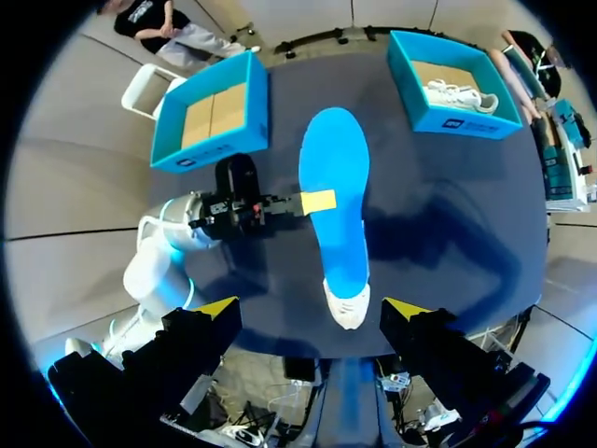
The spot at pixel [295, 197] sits 8.6 inches from the camera.
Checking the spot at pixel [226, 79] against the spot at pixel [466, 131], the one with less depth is the spot at pixel [466, 131].
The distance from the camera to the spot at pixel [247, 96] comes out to 14.7 inches.
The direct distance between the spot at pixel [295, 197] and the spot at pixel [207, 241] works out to 6.2 inches.
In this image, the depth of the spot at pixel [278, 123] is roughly 20.0 inches.
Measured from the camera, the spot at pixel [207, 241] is 10.5 inches away.
